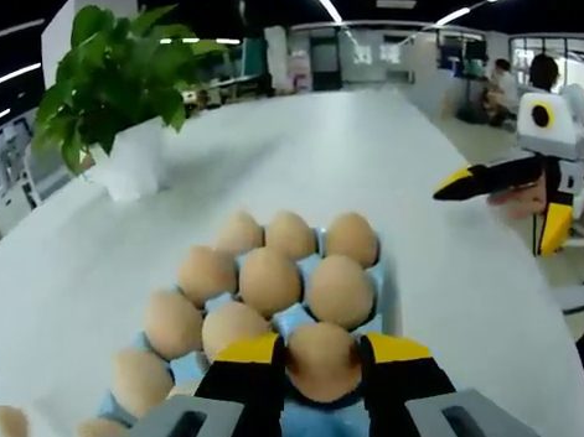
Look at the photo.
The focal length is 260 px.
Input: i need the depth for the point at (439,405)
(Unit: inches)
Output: 1.9 inches
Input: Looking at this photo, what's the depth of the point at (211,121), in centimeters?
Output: 97.3 centimeters
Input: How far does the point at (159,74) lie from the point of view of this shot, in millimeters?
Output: 319 millimeters
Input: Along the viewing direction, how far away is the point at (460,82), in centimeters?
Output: 307.2 centimeters
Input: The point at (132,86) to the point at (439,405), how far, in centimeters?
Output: 44.6 centimeters
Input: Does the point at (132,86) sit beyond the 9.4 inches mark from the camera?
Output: Yes
